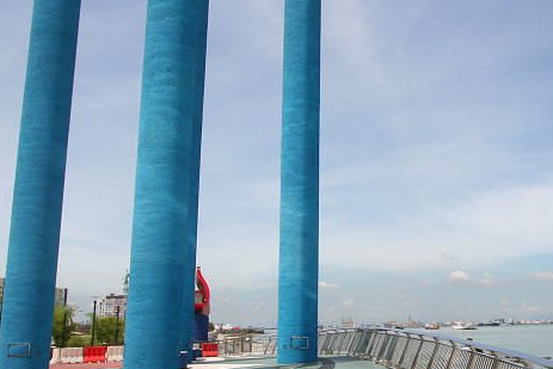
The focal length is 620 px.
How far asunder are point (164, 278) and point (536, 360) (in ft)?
39.0

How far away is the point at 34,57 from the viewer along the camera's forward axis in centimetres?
2369

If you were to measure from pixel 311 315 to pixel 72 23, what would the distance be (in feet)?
43.0

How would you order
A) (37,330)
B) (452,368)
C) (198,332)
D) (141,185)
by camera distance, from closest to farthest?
(452,368)
(141,185)
(37,330)
(198,332)

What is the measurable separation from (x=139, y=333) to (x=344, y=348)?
12122mm

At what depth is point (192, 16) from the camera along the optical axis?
1882 cm

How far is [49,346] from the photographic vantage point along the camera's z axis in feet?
74.1

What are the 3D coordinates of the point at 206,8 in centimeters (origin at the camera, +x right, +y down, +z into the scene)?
(-255, -710, 2707)

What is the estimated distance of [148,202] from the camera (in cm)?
1755

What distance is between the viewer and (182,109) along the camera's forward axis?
18.1 metres

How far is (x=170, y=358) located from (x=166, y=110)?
6539mm

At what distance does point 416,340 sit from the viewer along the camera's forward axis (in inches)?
612

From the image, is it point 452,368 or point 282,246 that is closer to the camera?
point 452,368

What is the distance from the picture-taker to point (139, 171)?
703 inches

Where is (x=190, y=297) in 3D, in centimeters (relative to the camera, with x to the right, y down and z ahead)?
(-294, 428, 2450)

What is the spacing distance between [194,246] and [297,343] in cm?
643

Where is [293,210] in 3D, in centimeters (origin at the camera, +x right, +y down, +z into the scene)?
(77, 100, 2311)

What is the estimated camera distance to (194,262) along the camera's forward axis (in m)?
26.1

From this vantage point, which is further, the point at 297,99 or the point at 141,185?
the point at 297,99

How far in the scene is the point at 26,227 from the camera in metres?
22.3

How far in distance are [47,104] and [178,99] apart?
7.05 meters

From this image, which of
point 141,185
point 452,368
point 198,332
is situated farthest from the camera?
point 198,332

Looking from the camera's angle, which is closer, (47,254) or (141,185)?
(141,185)
